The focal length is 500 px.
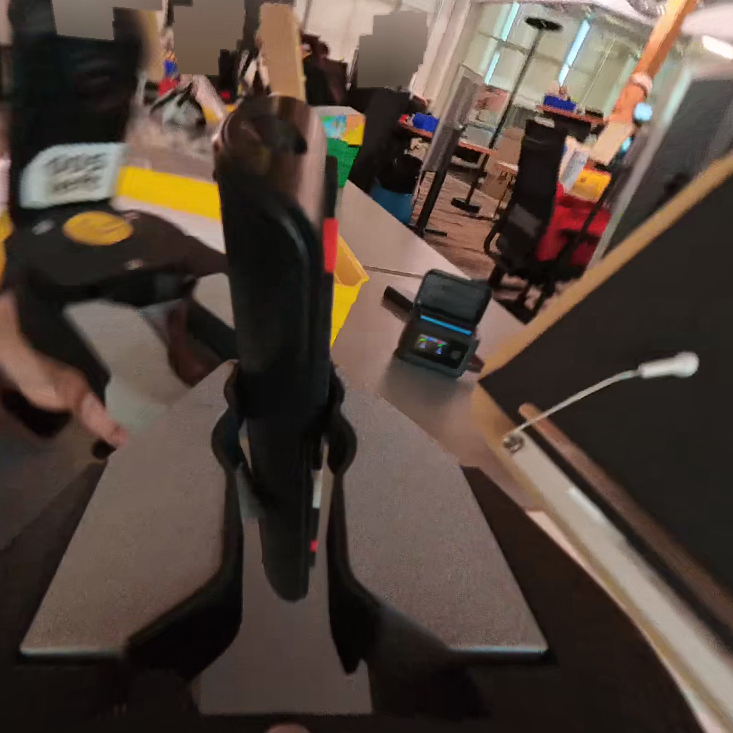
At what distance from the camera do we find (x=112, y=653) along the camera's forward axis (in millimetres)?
55

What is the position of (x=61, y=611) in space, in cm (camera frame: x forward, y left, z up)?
(5.8, 4.2, -3.3)

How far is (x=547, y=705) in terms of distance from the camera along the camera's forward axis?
0.192 feet

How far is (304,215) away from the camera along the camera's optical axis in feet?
0.279

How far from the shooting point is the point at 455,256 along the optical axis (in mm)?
4388

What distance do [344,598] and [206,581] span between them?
21 mm

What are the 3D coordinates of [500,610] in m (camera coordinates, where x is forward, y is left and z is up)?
(0.070, -0.018, -0.034)

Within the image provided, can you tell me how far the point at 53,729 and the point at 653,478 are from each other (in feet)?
0.908

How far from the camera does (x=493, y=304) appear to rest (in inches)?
33.37

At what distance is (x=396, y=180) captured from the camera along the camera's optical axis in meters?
4.475

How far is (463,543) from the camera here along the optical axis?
80 mm

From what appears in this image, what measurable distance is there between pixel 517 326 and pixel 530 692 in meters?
0.760

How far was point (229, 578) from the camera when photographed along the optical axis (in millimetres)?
68

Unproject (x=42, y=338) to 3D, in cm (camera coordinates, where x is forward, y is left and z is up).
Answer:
(15.9, 11.5, 1.0)

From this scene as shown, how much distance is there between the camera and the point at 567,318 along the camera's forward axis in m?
0.342
